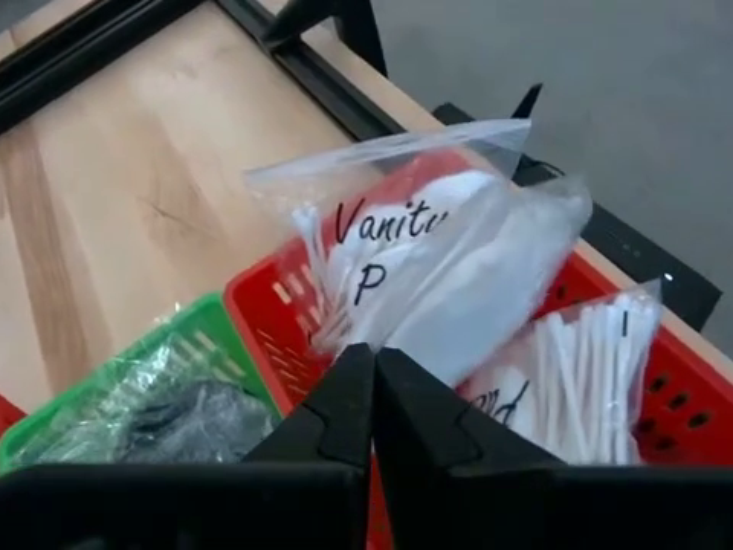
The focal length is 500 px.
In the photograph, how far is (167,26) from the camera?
42.2cm

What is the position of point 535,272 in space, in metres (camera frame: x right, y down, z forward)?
(0.049, -0.001, 0.150)

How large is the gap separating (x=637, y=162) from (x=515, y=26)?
2.034 feet

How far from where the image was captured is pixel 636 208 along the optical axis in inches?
44.84

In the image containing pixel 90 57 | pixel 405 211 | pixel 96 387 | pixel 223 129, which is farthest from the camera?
pixel 90 57

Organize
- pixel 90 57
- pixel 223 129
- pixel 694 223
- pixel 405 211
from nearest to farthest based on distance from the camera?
pixel 405 211 → pixel 223 129 → pixel 90 57 → pixel 694 223

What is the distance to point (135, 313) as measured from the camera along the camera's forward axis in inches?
10.87

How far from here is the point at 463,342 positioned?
14.3cm

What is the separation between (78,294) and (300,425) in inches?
11.14

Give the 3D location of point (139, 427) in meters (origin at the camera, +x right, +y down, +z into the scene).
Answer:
(-0.089, 0.060, 0.187)

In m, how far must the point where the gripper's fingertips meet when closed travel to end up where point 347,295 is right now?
0.062

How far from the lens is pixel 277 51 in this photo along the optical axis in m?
0.335

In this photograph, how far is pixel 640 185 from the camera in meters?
1.165

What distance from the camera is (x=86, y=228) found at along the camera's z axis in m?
0.320

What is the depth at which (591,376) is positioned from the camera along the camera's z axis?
141 millimetres

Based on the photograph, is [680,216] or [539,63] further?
[539,63]

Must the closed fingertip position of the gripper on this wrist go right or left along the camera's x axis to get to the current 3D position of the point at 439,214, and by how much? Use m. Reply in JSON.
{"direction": "right", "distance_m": 0.021}

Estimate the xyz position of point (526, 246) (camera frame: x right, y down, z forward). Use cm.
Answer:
(4.6, -0.8, 15.0)

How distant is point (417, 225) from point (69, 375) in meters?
0.222

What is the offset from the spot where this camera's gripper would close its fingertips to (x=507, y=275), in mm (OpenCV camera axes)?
(39, -19, 37)

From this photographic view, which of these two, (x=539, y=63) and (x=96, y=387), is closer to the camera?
(x=96, y=387)

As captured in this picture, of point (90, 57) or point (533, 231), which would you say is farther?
point (90, 57)

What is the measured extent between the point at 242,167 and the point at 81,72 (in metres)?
0.218

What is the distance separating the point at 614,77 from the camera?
4.422 feet

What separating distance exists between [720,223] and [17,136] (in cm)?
123.4

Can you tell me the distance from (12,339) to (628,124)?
1356 millimetres

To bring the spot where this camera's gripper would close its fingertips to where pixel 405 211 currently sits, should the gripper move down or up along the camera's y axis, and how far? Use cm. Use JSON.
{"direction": "up", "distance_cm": 4.1}
